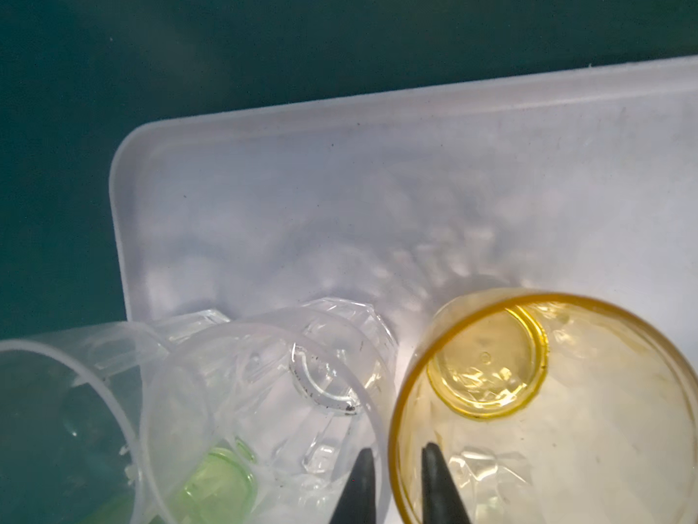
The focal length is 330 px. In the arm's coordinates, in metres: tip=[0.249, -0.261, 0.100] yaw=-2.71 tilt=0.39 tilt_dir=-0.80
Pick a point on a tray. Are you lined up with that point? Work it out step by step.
Tray: pixel (666, 187)
Where the gripper would land: (413, 355)
Gap right in the image ≈ 0.119 m
Gap up in the image ≈ 0.082 m
Image right, in the arm's axes = (cos(yaw), sin(yaw)) = (cos(-2.71), sin(-2.71)) = (-0.908, -0.418)
Image up, in the arm's axes = (-sin(yaw), cos(yaw)) = (0.418, -0.908)
Move = gap right * image right + gap up * image up = 0.119 * (-0.908, -0.418) + 0.082 * (0.418, -0.908) = (-0.074, -0.124) m
New position = tip + move = (0.249, -0.261) + (-0.074, -0.124) = (0.175, -0.385) m
Length of the move = sqrt((-0.074)^2 + (-0.124)^2) = 0.144 m
Lined up (within 0.02 m)? 0.144 >= 0.02, so no
